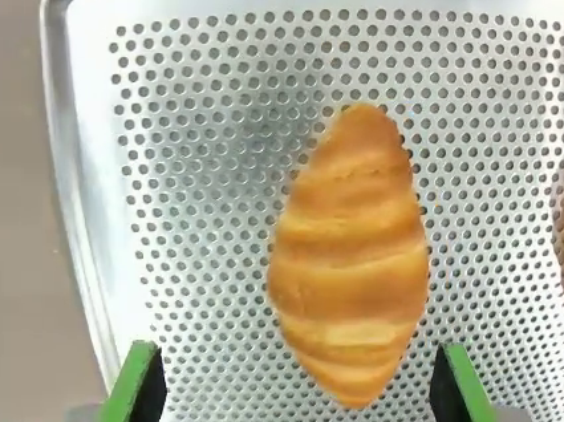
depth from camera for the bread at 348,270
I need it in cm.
It's 18.2 cm away.
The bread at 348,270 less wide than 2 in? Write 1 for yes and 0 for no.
0
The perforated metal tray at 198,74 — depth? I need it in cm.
19.7 cm.
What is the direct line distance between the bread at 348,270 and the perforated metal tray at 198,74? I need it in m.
~0.103 m
